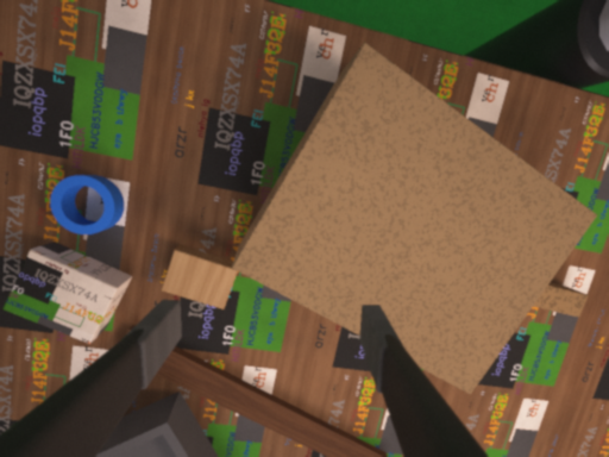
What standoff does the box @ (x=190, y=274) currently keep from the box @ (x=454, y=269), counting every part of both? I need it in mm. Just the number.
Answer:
16
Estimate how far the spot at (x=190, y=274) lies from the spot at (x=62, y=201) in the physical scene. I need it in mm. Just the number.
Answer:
114
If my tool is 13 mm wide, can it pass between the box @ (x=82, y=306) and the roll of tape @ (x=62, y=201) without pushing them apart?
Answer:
Yes
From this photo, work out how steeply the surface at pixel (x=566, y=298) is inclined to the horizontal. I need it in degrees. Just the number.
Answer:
1
